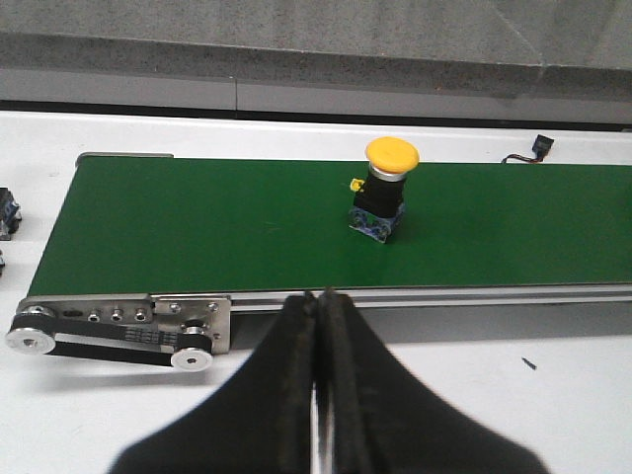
The estimated depth of the point at column 498, row 169 from the camera is 18.3 in.
Seen from the camera, of the point at column 194, row 218 and the point at column 186, row 52 the further one is the point at column 186, row 52.
The point at column 225, row 246 and the point at column 41, row 69 differ in depth, and the closer of them is the point at column 225, row 246.
In this image, the depth of the point at column 356, row 427 is roughly 2.7 in.
The z-distance from the camera to the point at column 392, row 418 is 2.6 in.
The distance separating the point at column 225, row 246 and the point at column 356, row 427 is roughly 11.8 in.
Measured in 3D, the distance from the point at column 186, row 52 to the point at column 392, row 418 is 21.2 in.
